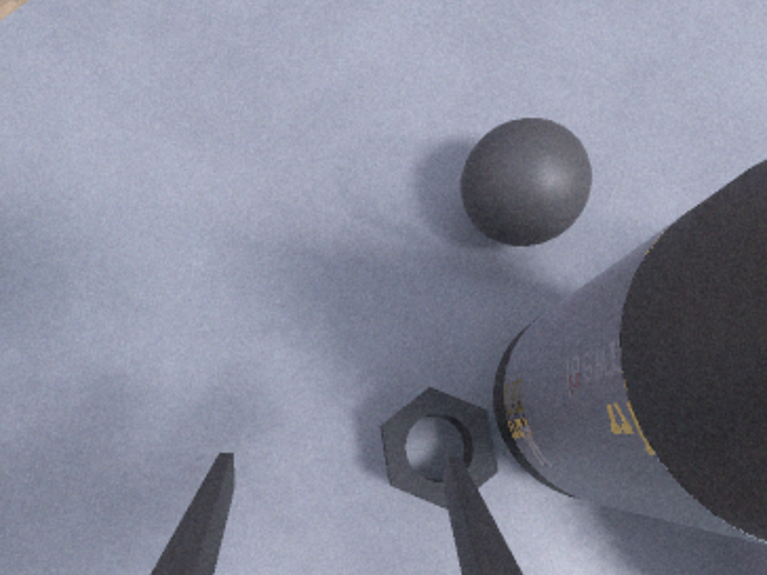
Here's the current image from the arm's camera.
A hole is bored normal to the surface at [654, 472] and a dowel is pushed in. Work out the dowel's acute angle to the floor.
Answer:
about 0 degrees
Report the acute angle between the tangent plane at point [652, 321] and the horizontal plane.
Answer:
about 90 degrees
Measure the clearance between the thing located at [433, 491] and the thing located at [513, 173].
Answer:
about 52mm
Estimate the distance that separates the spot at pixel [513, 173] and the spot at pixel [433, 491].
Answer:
about 96mm
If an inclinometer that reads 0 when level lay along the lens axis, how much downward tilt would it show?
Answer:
about 75 degrees
